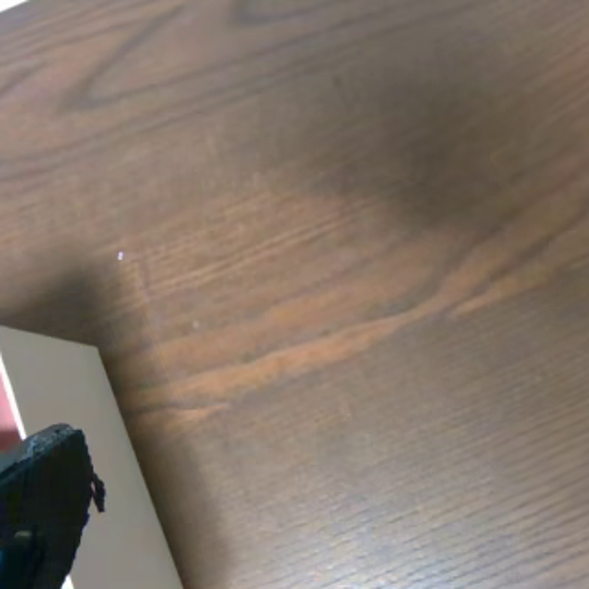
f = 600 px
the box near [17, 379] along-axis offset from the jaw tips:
0.160m
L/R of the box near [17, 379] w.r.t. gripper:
Left
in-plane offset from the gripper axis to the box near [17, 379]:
0.168m left, then 0.095m down
